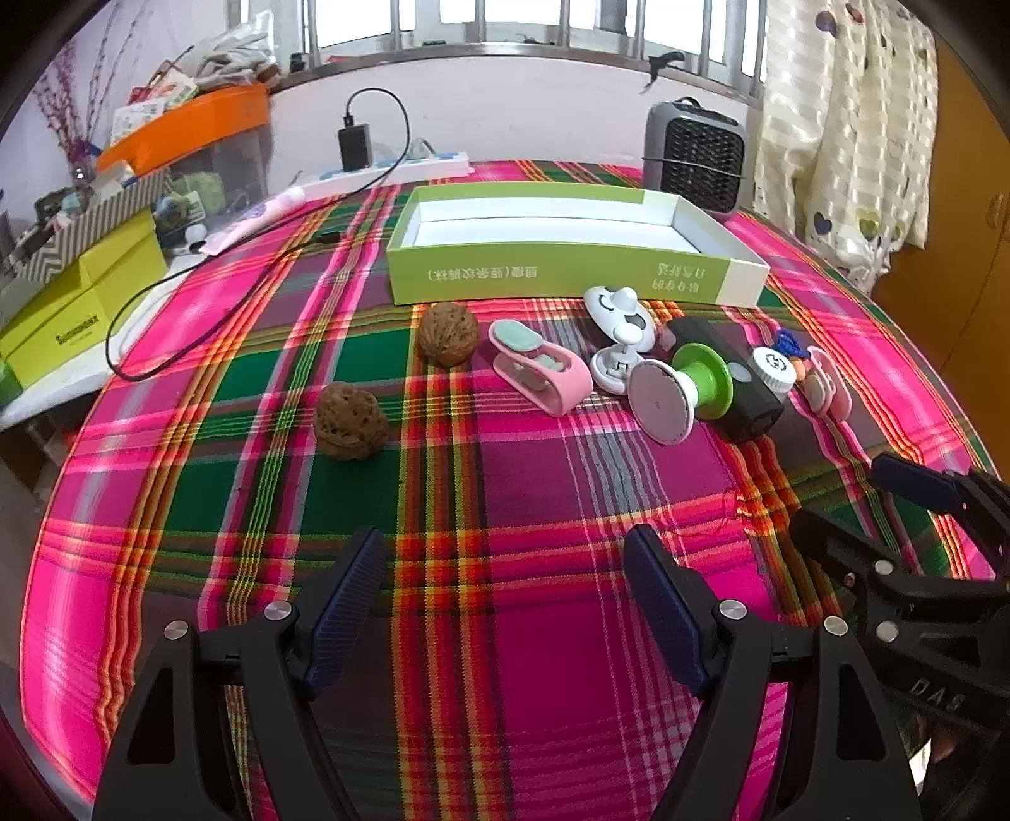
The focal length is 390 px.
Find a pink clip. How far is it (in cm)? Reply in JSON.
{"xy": [540, 367], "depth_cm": 14.5}
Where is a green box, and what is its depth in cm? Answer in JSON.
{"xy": [569, 272], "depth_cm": 19.9}
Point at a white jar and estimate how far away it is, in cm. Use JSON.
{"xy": [771, 371], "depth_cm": 15.3}
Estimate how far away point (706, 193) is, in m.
0.32
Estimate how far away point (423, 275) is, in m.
0.20
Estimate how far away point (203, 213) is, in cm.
36.3
